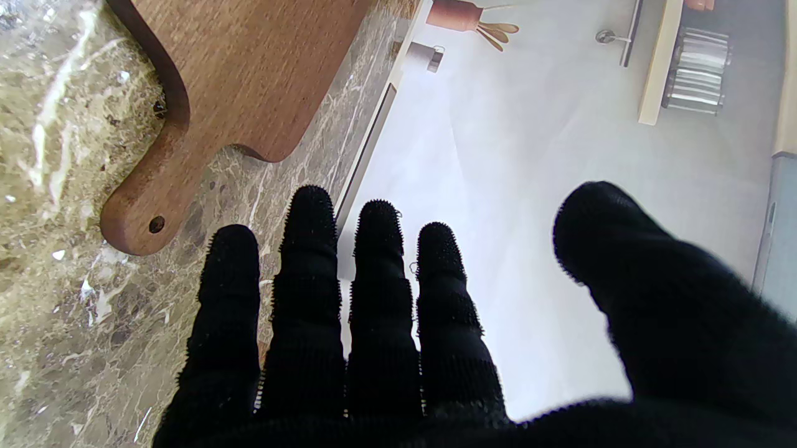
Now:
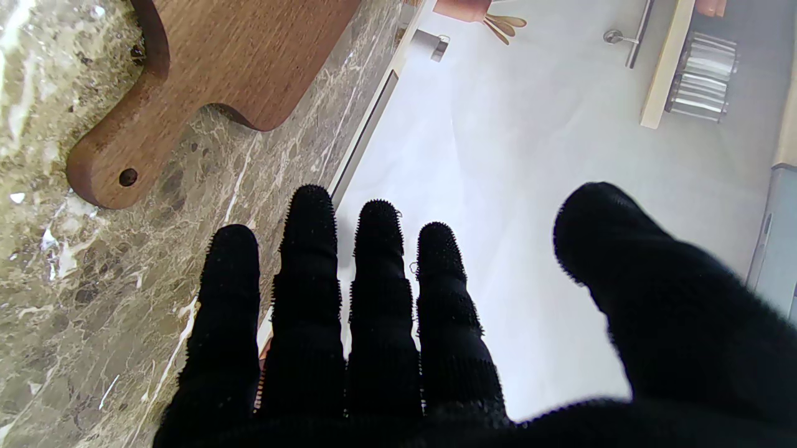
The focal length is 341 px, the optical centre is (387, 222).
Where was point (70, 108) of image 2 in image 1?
[102, 167]
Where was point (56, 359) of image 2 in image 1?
[96, 400]
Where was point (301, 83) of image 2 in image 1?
[307, 112]
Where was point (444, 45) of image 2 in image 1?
[440, 55]
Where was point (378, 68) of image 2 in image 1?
[377, 85]
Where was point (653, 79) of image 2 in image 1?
[648, 76]
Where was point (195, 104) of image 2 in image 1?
[213, 149]
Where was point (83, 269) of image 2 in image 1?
[117, 313]
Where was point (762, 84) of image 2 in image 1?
[756, 75]
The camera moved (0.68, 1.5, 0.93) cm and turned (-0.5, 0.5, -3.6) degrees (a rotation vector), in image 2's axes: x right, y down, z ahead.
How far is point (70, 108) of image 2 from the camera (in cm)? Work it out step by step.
Match in image 1: (102, 167)
Lens distortion: small
Corrected for the turn = (102, 167) rotated by (0.5, -0.5, 3.6) degrees = (101, 145)
Disparity in y = 145 - 108 = 37 px
Pixels from centre = 145 - 222 = -77 px
Depth = (focal length * move down - pixels from centre * move ahead) / disparity = (341 * 1.5 - (-77) * 0.93) / 37 = (511.5 - (-71.61)) / 37 = 583.11 / 37 = 15.8 cm
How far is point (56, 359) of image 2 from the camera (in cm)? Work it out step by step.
Match in image 1: (96, 400)
Lens distortion: small
Corrected for the turn = (96, 400) rotated by (0.5, -0.5, 3.6) degrees = (82, 379)
Disparity in x = 82 - 56 = 26 px
Pixels from centre = 82 - 387 = -305 px
Depth = (focal length * move right - pixels from centre * move ahead) / disparity = (341 * 0.68 - (-305) * 0.93) / 26 = (231.88 - (-283.65)) / 26 = 515.53 / 26 = 19.8 cm
